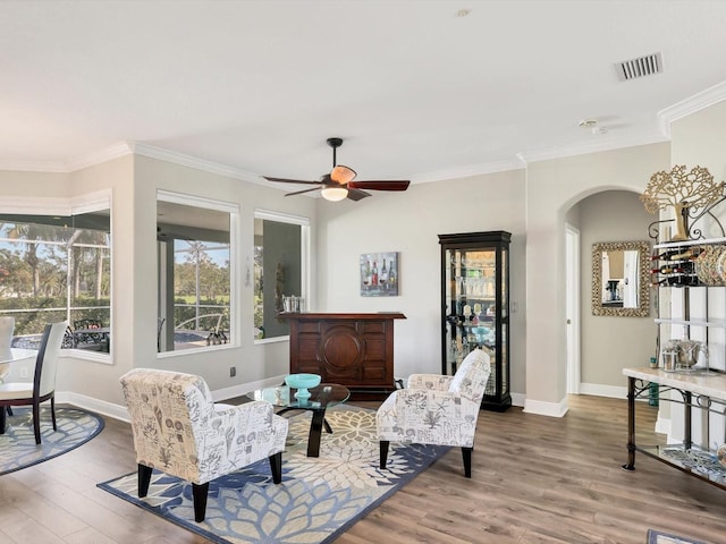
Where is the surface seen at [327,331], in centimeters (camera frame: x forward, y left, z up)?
(554, 43, -72)

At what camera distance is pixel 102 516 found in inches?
109

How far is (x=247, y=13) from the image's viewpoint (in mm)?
2408

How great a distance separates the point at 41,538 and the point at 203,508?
34.1 inches

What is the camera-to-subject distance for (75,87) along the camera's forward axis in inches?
132

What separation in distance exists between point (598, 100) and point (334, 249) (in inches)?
162

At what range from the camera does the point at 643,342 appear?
550 cm

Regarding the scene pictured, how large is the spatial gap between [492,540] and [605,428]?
8.41 ft

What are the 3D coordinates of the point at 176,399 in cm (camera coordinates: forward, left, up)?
(258, 106, -72)

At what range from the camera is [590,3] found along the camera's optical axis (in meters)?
2.34

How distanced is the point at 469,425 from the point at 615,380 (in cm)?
336

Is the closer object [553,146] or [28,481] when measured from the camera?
[28,481]

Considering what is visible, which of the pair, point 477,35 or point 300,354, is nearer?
point 477,35

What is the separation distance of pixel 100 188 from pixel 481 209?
175 inches

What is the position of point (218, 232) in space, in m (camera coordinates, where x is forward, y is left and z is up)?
(5.73, 1.82, 0.49)

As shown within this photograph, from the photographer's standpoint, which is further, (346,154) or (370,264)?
(370,264)

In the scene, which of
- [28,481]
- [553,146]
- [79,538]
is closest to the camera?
[79,538]

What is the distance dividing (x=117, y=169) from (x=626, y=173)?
208 inches

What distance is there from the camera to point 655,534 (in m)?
2.56

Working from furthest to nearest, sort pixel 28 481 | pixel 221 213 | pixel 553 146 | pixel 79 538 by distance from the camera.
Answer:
pixel 221 213 > pixel 553 146 > pixel 28 481 > pixel 79 538

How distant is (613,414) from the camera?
496 cm

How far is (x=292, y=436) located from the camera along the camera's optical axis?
4.16 m

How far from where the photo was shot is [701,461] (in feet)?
10.3
